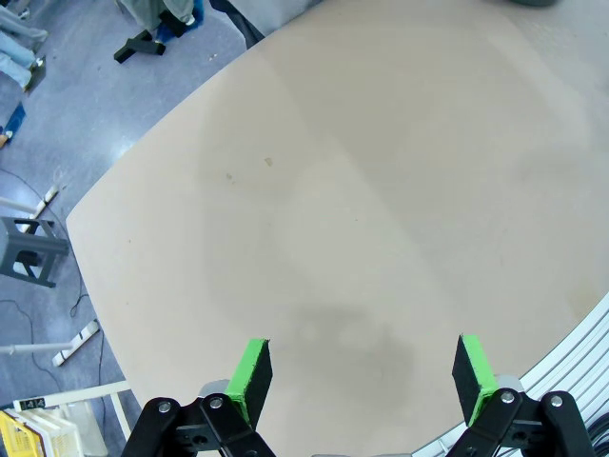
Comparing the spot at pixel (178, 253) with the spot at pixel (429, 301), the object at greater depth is the spot at pixel (178, 253).
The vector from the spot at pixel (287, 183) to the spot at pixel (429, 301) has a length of two hundred twenty-four millimetres.
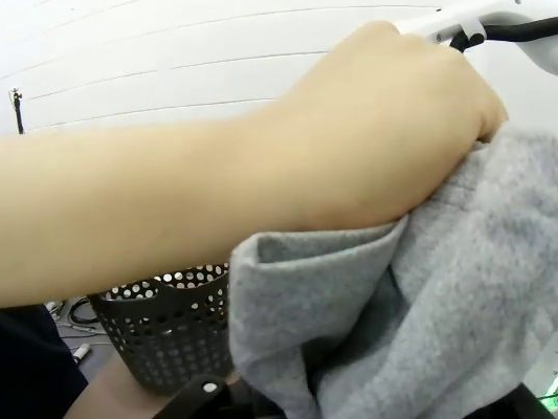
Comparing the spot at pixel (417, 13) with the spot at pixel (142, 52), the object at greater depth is the spot at pixel (142, 52).
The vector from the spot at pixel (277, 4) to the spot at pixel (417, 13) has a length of six hundred ten millimetres.
